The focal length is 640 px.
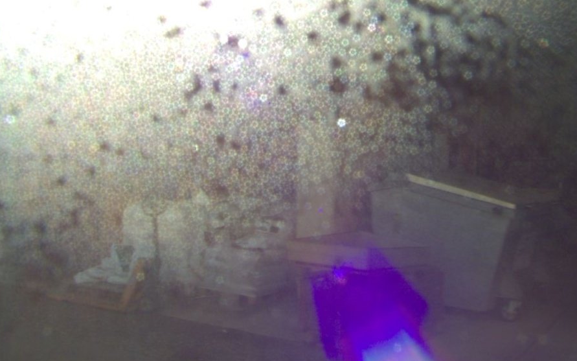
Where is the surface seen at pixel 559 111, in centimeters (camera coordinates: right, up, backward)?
(768, 189, -1802)

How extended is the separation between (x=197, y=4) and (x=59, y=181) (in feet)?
21.5

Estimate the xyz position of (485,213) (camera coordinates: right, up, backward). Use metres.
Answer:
(1.94, -0.31, -6.29)

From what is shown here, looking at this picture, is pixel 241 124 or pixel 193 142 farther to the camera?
pixel 241 124

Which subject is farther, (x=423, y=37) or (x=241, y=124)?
(x=423, y=37)

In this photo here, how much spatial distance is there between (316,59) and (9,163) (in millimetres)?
8815

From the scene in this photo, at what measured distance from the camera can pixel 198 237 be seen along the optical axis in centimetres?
749

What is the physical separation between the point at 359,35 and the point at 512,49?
12.6 ft

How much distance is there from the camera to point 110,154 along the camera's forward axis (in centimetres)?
837

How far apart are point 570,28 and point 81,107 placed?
34.7 ft

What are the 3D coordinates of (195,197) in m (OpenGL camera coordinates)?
(-1.17, -0.21, -8.05)

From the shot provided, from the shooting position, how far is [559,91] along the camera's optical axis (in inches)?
708

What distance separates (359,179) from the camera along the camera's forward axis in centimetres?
744

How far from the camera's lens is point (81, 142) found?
28.4 feet

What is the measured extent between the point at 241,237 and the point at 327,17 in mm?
7951

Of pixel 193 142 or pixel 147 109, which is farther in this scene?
pixel 193 142

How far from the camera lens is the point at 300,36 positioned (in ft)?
51.9

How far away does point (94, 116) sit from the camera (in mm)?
8520

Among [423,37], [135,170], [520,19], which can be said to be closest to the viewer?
[135,170]

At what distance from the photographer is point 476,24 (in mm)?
13505

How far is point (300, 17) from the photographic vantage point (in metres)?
14.5

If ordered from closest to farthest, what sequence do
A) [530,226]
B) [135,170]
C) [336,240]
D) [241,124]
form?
[336,240]
[530,226]
[135,170]
[241,124]

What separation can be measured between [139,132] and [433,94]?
13.6m
